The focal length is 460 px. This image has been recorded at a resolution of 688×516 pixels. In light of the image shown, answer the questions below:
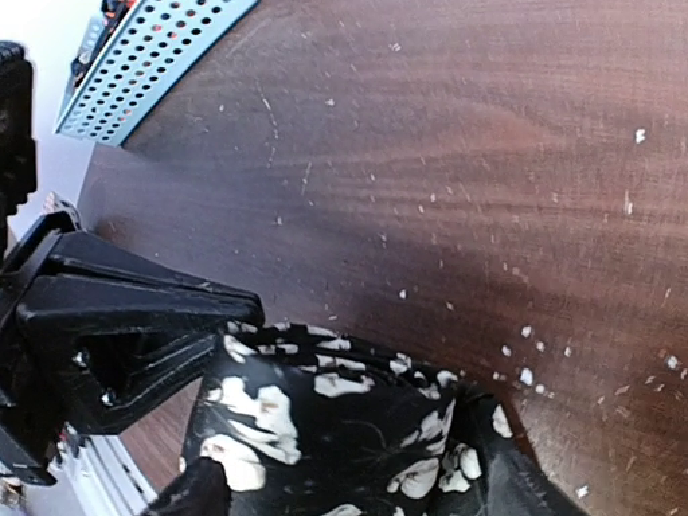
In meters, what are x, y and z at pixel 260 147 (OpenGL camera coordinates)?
(-0.052, 0.068, -0.274)

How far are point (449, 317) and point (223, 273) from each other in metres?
0.15

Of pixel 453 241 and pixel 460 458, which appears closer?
pixel 460 458

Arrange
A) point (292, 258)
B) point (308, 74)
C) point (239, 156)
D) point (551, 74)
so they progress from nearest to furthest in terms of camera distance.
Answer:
point (551, 74) < point (292, 258) < point (308, 74) < point (239, 156)

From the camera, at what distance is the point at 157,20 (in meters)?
0.32

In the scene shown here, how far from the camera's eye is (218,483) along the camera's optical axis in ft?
0.30

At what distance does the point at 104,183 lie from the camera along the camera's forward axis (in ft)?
1.63

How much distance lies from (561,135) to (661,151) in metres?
0.04

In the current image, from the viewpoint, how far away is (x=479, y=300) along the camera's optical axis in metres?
0.16

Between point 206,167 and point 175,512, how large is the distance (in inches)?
11.03

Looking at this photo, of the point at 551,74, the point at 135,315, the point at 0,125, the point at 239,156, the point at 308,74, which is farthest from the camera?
the point at 239,156

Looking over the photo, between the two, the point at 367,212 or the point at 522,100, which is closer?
the point at 522,100

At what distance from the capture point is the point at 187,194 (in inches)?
12.94

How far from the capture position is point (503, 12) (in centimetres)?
17.4

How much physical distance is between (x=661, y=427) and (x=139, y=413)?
0.581 feet

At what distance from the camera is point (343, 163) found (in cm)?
22.2

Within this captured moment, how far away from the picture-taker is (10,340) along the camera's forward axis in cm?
11.3

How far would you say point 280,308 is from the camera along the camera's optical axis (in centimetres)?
23.2

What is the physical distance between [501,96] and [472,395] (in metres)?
0.12

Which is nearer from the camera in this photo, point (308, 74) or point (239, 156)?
point (308, 74)

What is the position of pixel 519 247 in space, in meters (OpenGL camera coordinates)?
(0.062, 0.003, -0.154)

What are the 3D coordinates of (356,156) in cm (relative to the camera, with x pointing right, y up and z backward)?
(0.6, 4.9, -21.7)

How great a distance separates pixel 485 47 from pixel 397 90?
49 millimetres
